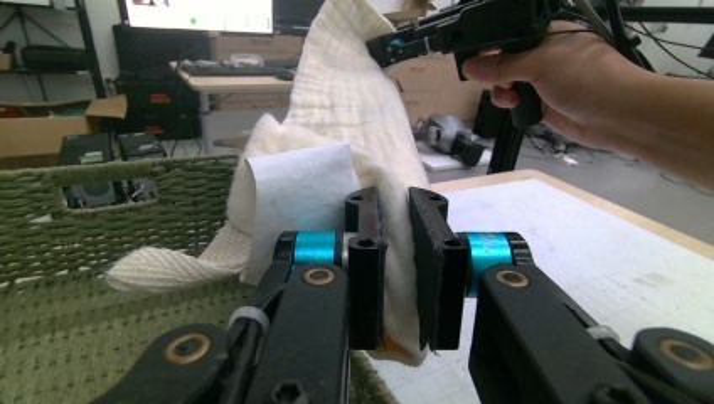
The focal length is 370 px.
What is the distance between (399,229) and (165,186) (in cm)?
34.0

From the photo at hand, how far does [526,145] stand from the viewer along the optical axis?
11.245 ft

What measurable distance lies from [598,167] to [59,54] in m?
4.101

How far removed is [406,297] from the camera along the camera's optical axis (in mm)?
98

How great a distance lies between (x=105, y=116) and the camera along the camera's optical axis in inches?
85.95

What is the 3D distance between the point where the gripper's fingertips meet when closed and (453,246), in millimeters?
34

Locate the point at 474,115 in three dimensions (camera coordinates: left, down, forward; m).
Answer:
(-1.103, -0.824, 3.454)

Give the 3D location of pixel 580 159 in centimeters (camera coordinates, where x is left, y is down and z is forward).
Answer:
(-195.7, -38.0, 319.4)

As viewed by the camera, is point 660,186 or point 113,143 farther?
point 660,186

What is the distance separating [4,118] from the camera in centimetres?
196.1

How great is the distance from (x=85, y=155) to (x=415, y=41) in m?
1.578

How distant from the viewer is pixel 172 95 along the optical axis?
101.27 inches

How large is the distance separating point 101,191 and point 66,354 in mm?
1344

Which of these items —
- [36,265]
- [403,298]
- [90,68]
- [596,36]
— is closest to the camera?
[403,298]

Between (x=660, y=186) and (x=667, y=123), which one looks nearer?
(x=667, y=123)

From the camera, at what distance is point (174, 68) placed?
167.1cm

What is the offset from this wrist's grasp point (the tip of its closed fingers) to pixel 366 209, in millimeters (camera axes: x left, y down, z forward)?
(7, -6, -16)

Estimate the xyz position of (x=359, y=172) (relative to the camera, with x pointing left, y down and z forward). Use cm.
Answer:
(-0.1, -1.1, 13.2)

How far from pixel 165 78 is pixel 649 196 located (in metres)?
3.512

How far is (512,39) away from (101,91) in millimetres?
2967

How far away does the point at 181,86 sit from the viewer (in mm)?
2565

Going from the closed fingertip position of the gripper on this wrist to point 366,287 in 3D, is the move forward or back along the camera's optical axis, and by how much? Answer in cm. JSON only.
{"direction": "back", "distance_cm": 3.3}

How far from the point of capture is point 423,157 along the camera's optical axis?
2720 mm

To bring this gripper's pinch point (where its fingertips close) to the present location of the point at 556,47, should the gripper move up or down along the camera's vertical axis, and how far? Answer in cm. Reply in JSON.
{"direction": "up", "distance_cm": 11.4}

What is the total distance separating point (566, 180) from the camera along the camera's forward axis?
2.709 meters

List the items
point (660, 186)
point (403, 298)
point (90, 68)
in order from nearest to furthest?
point (403, 298) → point (90, 68) → point (660, 186)

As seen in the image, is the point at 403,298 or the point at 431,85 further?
the point at 431,85
